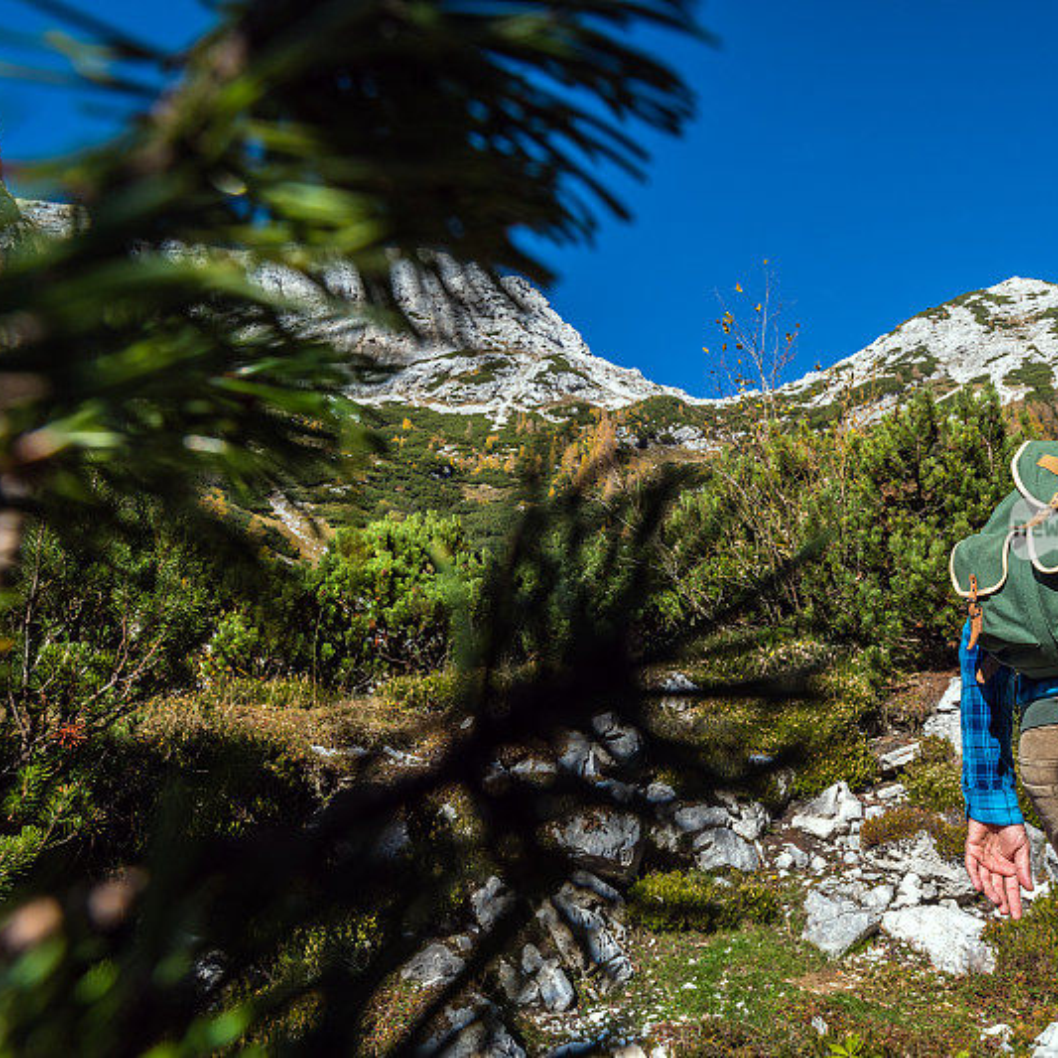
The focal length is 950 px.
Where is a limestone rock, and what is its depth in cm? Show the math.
Pixel: (941, 935)
Endpoints: (886, 914), (995, 959)
Size in pixels = √((995 − 886)² + (959 − 914)²) = 118 px
Real size ≈ 50.1 cm
Depth = focal length × real size / size in pixels = 950 × 50.1 / 118 = 403.3 cm
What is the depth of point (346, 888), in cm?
80.8
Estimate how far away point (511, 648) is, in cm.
97.3
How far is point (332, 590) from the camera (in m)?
5.686
